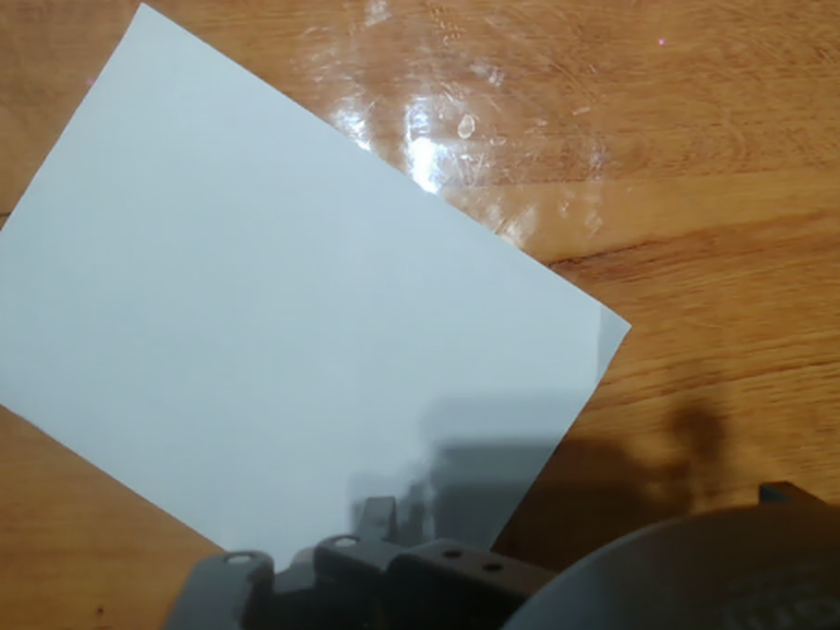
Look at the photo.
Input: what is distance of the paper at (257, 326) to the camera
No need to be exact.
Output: 17 in
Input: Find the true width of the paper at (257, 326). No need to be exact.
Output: 8 in
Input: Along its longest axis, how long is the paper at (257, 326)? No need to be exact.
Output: 12 in
